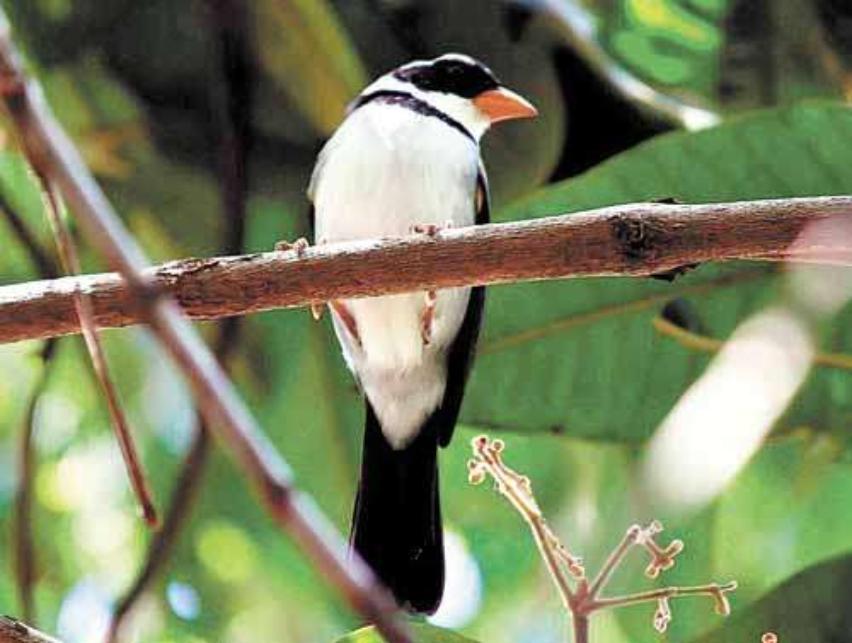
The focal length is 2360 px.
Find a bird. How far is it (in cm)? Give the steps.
Pixel: (421, 330)
Endpoints: (401, 606), (416, 63)
Apparent span = √((416 − 401)² + (606 − 63)²) = 543 px
Actual span ≈ 14.8 cm
Distance = focal length × actual span / apparent span = 2360 × 14.8 / 543 = 64.3 cm
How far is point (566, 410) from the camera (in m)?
0.587
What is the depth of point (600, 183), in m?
0.578
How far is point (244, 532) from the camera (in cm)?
65.8
